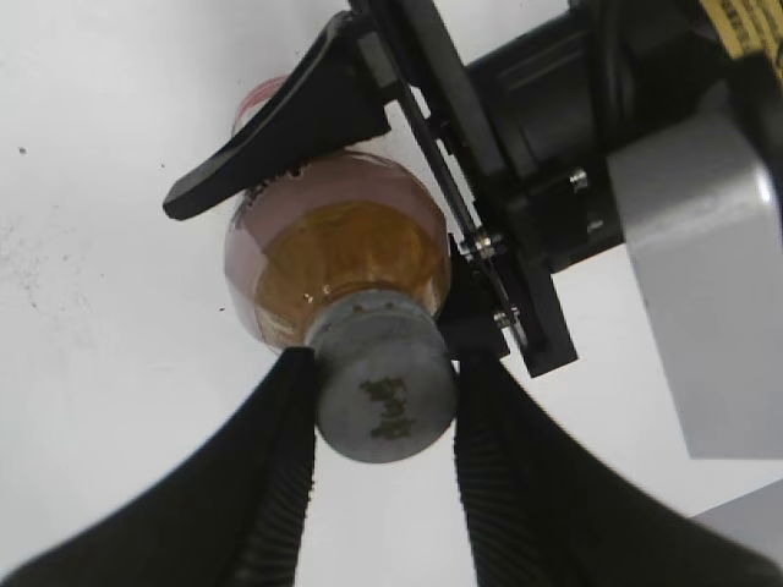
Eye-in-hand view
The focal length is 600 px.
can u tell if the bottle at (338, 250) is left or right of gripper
Left, no doubt.
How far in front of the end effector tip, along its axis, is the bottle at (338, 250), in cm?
The bottle at (338, 250) is 2.8 centimeters ahead.
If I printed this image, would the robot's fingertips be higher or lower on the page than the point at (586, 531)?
The robot's fingertips are higher in the image.
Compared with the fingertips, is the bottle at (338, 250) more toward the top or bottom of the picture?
The bottle at (338, 250) is nearer the top of the picture than the fingertips.
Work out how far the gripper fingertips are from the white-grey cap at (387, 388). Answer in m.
It's 0.011 meters.
